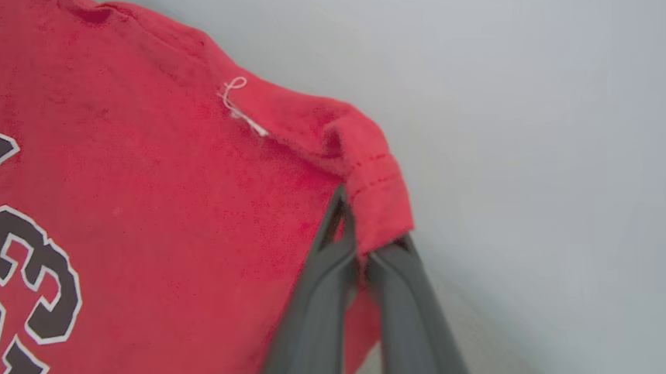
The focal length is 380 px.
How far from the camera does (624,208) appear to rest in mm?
427

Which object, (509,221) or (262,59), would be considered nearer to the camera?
(509,221)

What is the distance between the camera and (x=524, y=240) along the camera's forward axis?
0.529m

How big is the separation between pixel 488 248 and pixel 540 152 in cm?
18.4

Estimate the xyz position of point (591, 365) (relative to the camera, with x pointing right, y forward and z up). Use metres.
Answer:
(0.402, 0.572, -0.279)

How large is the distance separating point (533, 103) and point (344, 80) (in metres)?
0.267

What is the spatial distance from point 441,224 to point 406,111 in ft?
0.641

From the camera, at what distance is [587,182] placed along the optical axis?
1.437 feet

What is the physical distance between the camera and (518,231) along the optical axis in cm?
52.9

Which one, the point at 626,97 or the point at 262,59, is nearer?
the point at 626,97

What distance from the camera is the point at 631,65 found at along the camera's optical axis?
354mm

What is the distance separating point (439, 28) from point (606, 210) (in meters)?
0.300

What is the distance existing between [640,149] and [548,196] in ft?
0.382

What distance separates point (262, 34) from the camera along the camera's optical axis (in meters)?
0.624

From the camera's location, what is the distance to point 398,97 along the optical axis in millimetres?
531

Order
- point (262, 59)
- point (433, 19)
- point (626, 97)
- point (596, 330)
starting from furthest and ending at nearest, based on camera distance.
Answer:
point (262, 59) → point (596, 330) → point (433, 19) → point (626, 97)

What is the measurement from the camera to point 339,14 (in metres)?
0.520

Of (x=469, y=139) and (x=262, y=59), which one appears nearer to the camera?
(x=469, y=139)

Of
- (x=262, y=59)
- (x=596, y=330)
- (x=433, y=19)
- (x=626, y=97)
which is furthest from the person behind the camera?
(x=262, y=59)

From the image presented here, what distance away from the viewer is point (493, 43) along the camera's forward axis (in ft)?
1.382

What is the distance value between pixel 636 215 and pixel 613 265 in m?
0.084

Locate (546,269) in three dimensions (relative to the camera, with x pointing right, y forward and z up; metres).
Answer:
(0.307, 0.533, -0.119)

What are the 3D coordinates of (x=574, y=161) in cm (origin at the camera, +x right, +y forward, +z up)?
(28.8, 43.5, 3.1)
